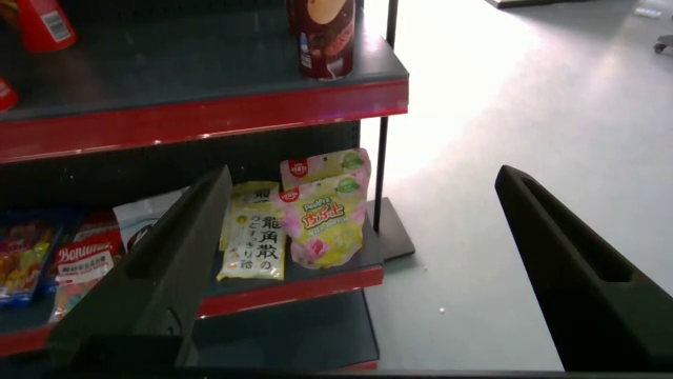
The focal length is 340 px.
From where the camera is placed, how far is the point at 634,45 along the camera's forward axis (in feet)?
9.19

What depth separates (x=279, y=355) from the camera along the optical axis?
3.284 feet

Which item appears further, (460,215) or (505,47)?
(505,47)

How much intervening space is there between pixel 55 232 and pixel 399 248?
43.68 inches

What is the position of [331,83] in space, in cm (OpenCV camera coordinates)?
(-0.2, -12.4, 39.8)

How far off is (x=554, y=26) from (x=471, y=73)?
4.121 feet

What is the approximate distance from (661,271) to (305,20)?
1940 millimetres

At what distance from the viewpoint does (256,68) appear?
1.399 feet

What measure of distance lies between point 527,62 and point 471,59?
16.91 inches

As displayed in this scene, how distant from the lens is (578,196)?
177.8 centimetres

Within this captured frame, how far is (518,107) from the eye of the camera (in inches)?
88.06

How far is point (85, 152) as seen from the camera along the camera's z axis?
379mm

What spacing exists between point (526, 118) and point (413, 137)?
0.79 meters

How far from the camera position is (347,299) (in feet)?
3.63

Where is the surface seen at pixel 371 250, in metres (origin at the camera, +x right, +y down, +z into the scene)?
(0.085, 0.131, 0.761)

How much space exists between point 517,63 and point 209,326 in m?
2.74

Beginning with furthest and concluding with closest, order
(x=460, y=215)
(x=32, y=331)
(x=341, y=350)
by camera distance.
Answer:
1. (x=460, y=215)
2. (x=341, y=350)
3. (x=32, y=331)

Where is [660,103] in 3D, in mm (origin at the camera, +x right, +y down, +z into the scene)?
(2239, -597, 2311)

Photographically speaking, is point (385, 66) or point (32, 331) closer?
point (385, 66)

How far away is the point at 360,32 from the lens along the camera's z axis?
50.4cm

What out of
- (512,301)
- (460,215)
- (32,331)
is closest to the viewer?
(32,331)

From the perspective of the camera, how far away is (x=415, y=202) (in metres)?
1.70

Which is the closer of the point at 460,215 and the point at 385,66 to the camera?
the point at 385,66
